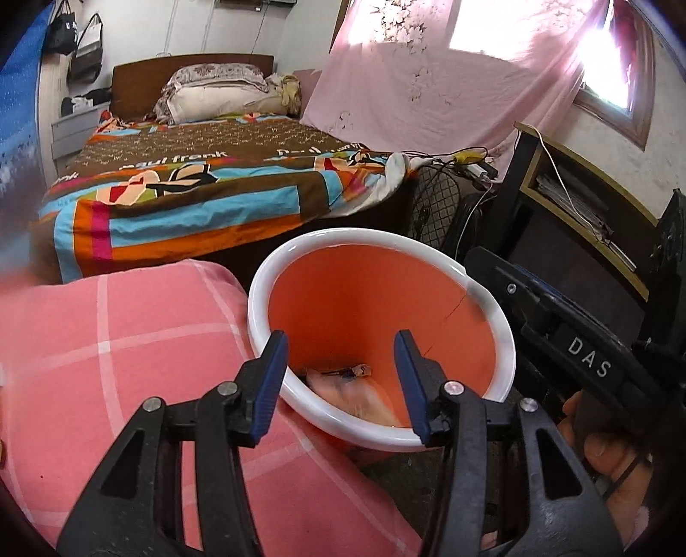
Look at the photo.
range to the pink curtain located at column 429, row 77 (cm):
87
